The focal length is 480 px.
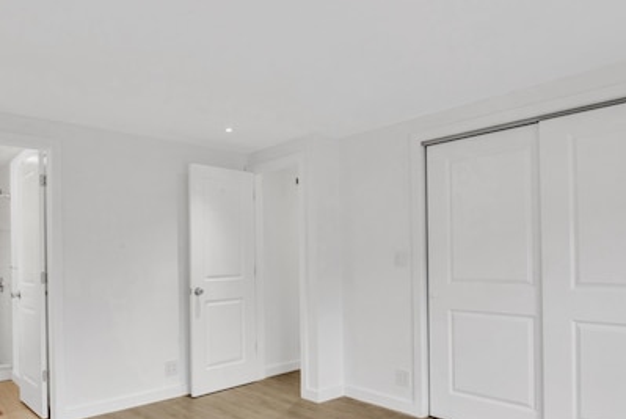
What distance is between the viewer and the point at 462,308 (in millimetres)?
3575

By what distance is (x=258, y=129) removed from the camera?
4.13 metres

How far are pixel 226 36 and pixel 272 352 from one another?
353 cm

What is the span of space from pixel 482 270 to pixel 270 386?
2.35 m

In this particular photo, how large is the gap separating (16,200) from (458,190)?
3905 millimetres

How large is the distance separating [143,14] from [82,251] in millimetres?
2261

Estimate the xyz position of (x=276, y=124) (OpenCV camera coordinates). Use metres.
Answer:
(-0.30, -0.67, 4.00)

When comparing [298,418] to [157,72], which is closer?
[157,72]

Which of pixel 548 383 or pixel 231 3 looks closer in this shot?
pixel 231 3

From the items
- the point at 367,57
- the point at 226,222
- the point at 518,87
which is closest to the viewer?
the point at 367,57

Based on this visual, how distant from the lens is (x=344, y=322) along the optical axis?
4.31 metres

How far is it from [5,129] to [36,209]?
652 millimetres

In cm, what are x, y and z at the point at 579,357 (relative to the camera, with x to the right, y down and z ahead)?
(162, 91, 296)

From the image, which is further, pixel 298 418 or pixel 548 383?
pixel 298 418

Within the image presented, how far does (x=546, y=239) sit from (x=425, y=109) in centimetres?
126

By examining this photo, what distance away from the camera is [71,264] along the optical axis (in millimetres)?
3697

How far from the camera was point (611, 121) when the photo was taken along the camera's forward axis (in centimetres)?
295

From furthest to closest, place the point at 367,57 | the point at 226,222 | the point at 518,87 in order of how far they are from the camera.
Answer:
the point at 226,222
the point at 518,87
the point at 367,57

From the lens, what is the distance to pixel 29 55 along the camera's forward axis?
2.56 m

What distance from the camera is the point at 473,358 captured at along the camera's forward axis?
350cm

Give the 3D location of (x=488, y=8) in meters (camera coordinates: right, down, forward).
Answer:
(0.77, -0.87, 2.27)

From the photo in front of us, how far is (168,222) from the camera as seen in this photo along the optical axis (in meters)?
4.34

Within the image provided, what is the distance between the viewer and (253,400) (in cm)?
412
